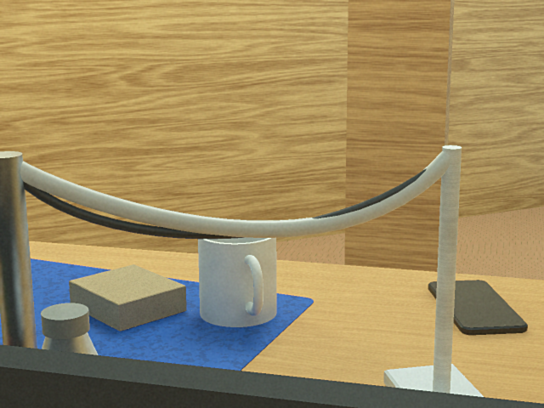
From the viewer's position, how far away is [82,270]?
110.8 cm

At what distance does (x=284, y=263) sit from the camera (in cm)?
113.3

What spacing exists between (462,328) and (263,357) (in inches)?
8.22

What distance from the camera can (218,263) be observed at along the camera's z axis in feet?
2.998

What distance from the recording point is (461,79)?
4.020m

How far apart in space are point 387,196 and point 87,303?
1.327ft

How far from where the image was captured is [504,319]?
0.925 metres

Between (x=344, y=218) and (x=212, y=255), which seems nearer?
(x=344, y=218)

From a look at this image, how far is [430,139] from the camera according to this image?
96.77 inches

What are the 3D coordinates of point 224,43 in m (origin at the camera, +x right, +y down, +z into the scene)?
(-0.186, -0.632, 3.533)

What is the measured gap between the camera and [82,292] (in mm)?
962

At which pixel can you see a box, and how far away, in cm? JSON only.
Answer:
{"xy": [128, 297], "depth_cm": 93.0}

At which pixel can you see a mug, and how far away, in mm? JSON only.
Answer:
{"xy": [237, 280], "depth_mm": 915}

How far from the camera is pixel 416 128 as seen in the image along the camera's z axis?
2461 mm

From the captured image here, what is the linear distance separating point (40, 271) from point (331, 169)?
281.3 centimetres

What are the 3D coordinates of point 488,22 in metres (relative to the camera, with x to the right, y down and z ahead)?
(0.968, -0.812, 4.010)

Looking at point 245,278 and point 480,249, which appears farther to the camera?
point 480,249

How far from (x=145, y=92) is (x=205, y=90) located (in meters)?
0.242

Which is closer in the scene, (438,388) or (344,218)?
(344,218)
